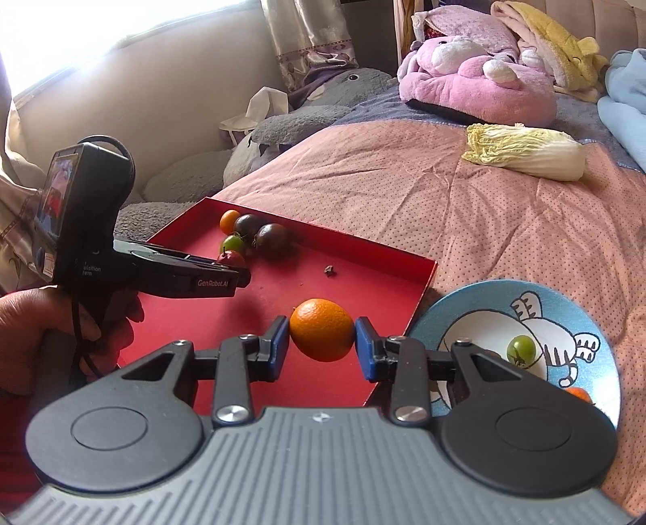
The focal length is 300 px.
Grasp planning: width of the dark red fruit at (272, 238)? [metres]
About 0.038 metres across.
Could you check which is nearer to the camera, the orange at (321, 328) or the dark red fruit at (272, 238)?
It looks like the orange is nearer.
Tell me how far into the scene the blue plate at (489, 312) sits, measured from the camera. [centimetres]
I'd say 23.9 centimetres.
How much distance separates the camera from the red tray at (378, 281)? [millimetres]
Maybe 293 millimetres.
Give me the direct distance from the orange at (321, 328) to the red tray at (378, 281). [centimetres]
They're about 17.4 centimetres apart.
